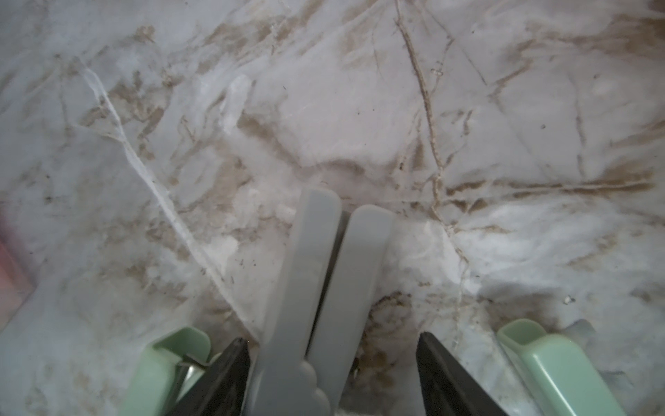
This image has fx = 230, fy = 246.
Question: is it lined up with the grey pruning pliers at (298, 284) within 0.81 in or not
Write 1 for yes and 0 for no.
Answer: 0

